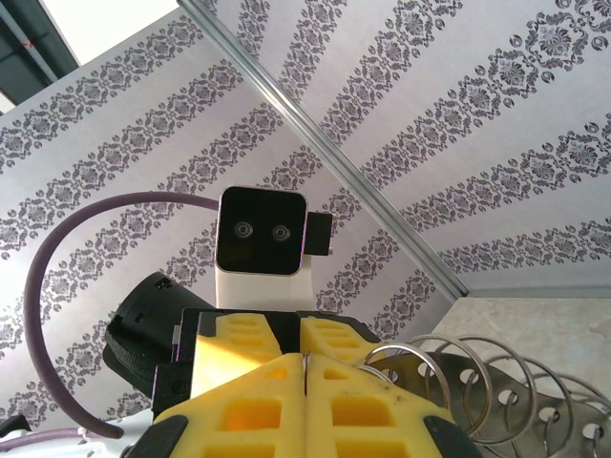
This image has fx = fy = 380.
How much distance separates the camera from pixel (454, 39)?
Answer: 481 mm
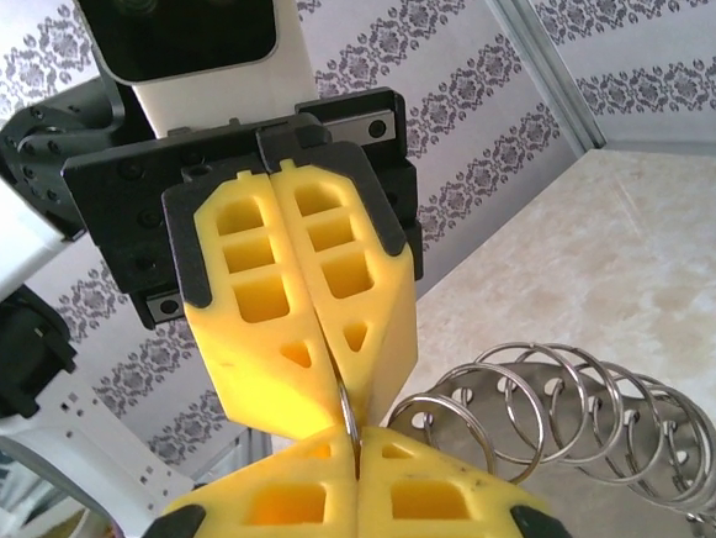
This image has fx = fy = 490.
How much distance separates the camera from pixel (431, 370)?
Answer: 635 mm
